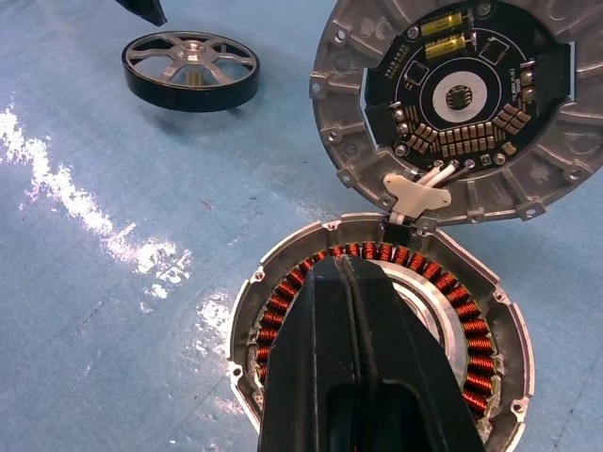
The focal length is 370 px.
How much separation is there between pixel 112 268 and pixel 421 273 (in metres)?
0.148

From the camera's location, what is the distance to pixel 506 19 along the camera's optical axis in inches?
3.94

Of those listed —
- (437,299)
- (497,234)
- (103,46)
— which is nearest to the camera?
(437,299)

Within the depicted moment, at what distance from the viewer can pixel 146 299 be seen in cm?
17.6

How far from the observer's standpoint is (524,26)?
0.100 m

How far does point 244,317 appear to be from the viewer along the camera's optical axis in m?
0.132

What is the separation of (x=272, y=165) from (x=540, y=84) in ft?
0.457

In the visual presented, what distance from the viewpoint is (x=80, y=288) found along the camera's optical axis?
182 millimetres

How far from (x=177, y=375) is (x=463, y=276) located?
0.121 meters

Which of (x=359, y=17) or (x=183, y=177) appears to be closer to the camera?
(x=359, y=17)

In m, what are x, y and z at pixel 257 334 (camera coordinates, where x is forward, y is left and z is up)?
(0.131, 0.014, -0.038)

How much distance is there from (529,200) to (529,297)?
0.055m

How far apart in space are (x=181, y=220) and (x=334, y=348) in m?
0.155

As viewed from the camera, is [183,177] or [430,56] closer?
[430,56]

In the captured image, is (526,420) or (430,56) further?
(526,420)

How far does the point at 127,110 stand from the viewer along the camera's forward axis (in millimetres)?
253

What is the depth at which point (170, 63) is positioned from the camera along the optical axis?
240 mm

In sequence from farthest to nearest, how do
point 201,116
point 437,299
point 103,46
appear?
point 103,46, point 201,116, point 437,299

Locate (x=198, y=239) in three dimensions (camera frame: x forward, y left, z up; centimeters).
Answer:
(19.4, 5.2, -0.7)

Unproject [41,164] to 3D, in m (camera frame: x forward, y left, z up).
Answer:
(0.233, 0.163, 0.040)

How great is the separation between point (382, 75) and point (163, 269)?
0.135 metres

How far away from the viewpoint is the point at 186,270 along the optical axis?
184mm

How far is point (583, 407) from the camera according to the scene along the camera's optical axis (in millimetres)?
132
